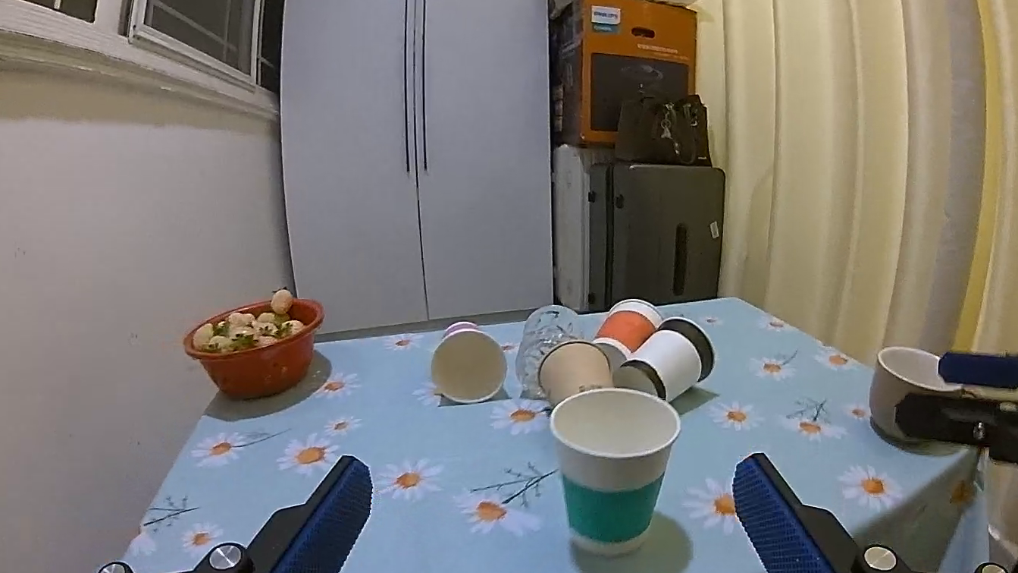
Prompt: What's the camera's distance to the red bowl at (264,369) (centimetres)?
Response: About 43.4 centimetres.

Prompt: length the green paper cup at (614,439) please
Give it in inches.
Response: About 4.2 inches.

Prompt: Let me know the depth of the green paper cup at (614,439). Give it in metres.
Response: About 0.293 metres.

